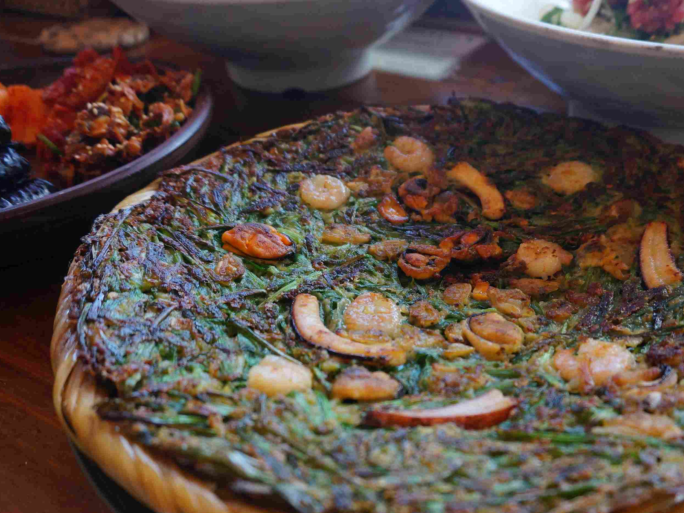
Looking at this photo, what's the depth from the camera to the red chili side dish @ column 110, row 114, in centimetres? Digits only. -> 37.7
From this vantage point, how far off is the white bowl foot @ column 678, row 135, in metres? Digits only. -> 0.391
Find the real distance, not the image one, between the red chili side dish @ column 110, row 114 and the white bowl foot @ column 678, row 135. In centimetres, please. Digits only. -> 26.9
